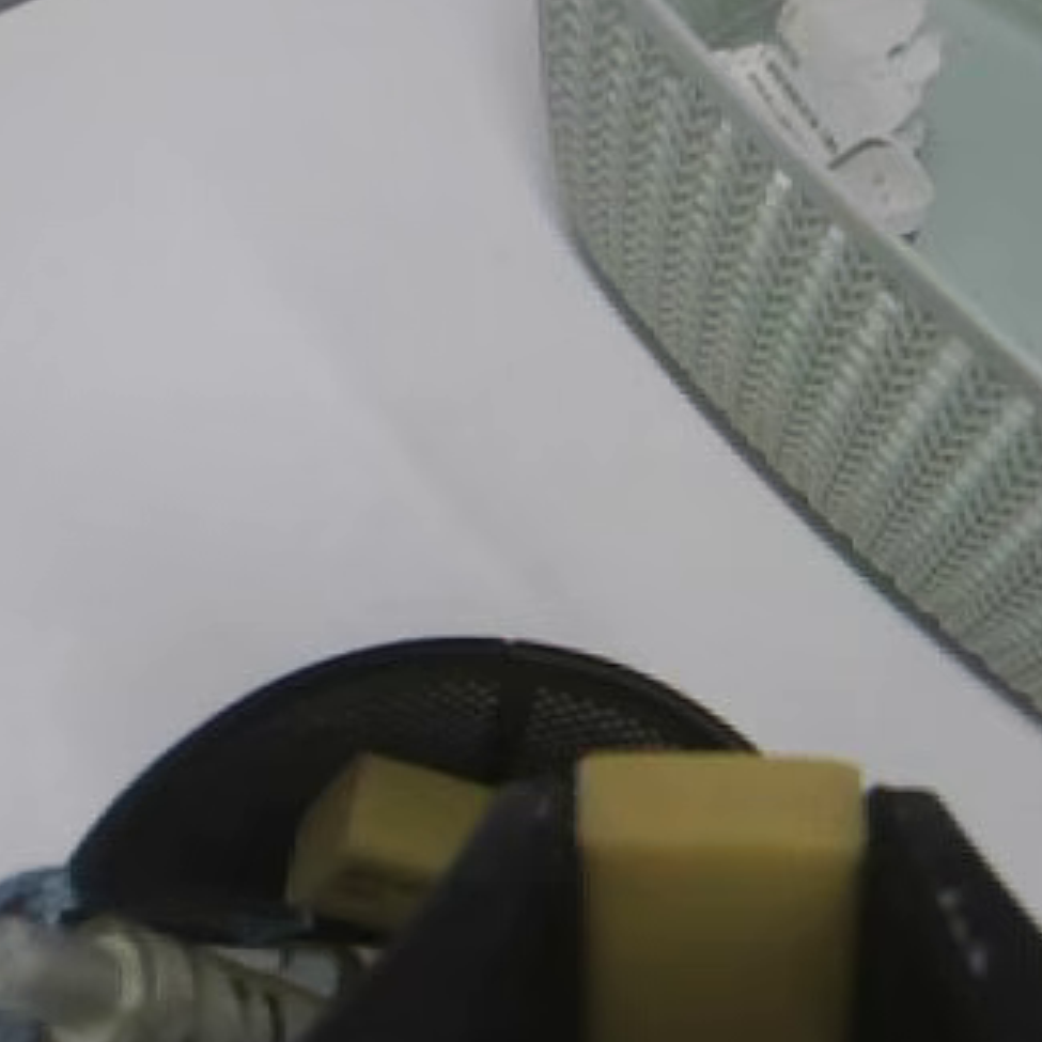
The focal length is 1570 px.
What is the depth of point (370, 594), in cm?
26.2
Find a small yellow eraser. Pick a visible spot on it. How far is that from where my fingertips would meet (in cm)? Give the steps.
Where the fingertips would meet: pixel (709, 897), depth ≈ 12.0 cm
Small yellow eraser: pixel (719, 857), depth ≈ 10.6 cm
Ahead = object depth − fingertip depth = 10.6 − 12.0 = -1.4 cm
Right of the fingertips ≈ 0.0 cm
Down from the fingertips ≈ -0.6 cm
Straight-line distance = √(ahead² + right² + down²) = √((-1.4)² + 0.0² + (-0.6)²) = 1.5 cm
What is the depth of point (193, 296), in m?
0.279
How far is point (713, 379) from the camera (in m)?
0.272
